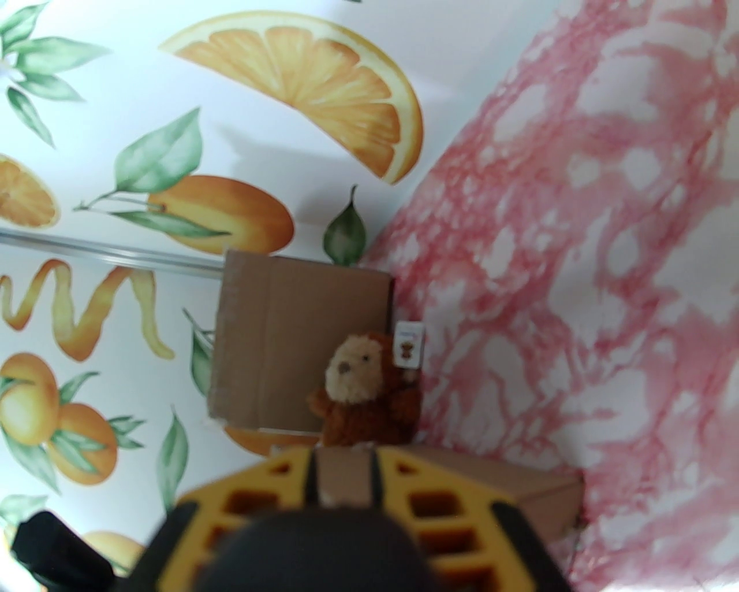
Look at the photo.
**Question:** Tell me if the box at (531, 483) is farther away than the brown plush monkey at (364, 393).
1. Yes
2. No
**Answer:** 2

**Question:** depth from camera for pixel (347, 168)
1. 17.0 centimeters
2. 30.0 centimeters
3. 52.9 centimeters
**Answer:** 3

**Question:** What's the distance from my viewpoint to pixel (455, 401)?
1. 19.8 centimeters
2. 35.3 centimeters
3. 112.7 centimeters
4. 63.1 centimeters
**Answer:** 2

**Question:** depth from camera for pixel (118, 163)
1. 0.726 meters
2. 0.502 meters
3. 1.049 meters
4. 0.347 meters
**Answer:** 2

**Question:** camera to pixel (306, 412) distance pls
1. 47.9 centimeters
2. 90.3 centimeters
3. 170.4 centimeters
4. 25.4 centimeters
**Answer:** 1

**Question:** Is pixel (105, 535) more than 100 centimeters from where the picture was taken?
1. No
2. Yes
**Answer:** 1

